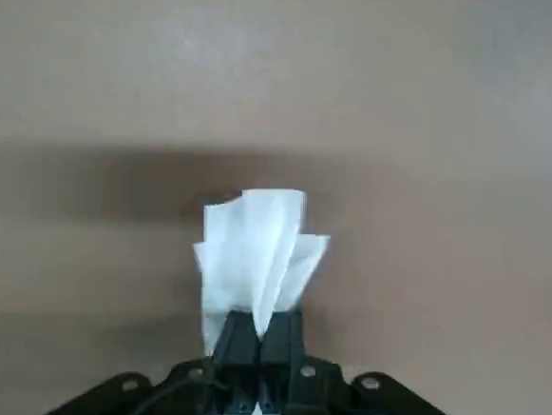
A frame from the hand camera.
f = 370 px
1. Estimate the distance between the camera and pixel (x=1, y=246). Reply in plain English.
It's about 0.150 m away.
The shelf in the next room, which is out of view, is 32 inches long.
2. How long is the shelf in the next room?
32 inches long
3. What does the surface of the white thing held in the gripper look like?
It looks soft and thin, with several folds and creases running along it.
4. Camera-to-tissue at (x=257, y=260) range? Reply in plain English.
Roughly 0.146 m from the viewpoint.
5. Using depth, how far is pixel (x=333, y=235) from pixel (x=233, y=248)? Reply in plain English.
Roughly 0.049 m in a straight line.
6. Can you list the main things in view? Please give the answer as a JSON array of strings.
["black gripper", "white tissue", "brownish surface"]
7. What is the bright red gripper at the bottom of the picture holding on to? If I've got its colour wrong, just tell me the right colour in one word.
Black
